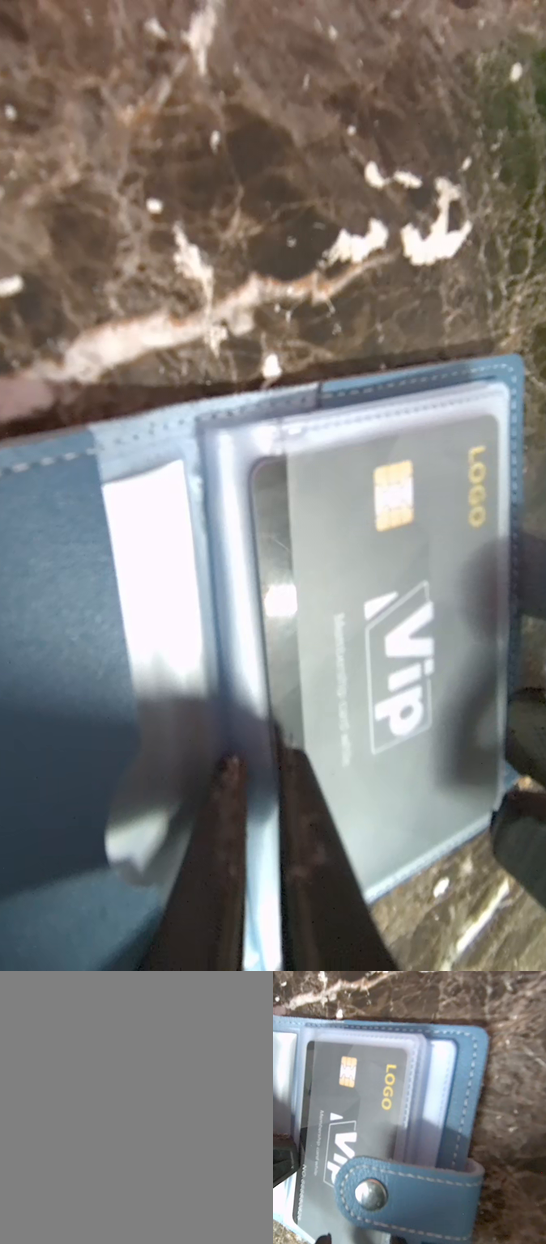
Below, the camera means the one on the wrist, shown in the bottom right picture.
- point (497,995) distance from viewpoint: 9.0 cm
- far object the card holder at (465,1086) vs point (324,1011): point (324,1011)
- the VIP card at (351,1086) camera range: 10.1 cm
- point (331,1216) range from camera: 11.0 cm
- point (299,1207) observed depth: 11.9 cm
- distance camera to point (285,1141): 11.0 cm
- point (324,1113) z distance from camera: 10.8 cm
